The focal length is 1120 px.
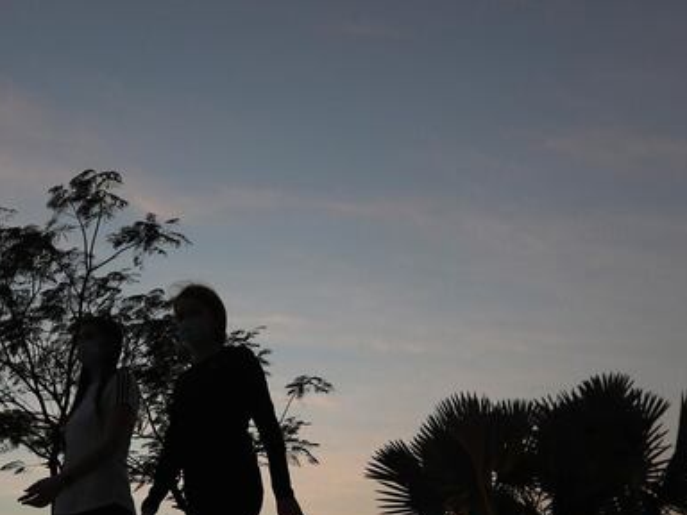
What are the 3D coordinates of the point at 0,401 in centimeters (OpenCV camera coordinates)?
(-616, 258, 1955)

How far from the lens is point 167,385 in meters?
19.7

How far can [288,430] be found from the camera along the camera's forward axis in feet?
64.8

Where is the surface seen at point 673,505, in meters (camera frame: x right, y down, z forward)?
(4.63, 3.51, 16.02)

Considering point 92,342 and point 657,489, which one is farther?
point 657,489

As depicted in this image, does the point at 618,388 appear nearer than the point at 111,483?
No

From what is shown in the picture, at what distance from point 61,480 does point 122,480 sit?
12.0 inches

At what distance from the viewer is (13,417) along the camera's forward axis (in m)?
19.2

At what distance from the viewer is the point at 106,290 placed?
1967 centimetres

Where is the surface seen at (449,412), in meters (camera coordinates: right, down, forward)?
(1.52, 2.24, 16.19)

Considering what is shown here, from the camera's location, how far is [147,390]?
1957 cm

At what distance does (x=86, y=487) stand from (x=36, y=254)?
15481 mm

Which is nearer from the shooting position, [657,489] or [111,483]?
[111,483]

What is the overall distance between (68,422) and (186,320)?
0.76 metres

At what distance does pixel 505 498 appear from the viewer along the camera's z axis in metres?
16.2

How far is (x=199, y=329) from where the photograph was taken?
16.2ft

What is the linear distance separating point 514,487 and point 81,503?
40.7 feet

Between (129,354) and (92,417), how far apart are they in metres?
15.0

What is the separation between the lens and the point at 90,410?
494 cm

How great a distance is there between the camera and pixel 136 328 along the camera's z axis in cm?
1963

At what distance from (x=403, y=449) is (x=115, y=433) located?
12.3 m
